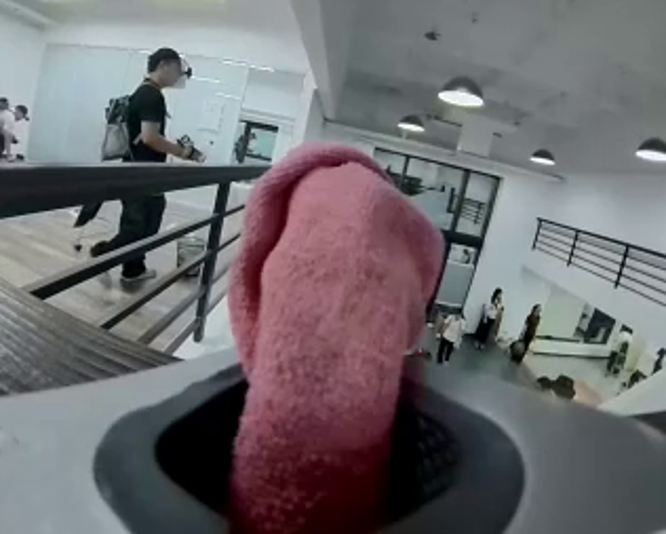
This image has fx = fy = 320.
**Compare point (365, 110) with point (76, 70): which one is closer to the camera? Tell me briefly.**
Pretty sure it's point (76, 70).

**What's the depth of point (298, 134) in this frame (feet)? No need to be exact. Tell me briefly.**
Roughly 13 feet from the viewpoint.

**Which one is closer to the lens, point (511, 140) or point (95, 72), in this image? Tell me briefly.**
It's point (95, 72).

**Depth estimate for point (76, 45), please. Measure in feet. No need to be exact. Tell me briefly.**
12 feet, roughly.

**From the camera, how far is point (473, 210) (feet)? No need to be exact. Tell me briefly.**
Around 25 feet.

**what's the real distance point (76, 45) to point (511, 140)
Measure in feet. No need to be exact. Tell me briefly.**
I get 30 feet.

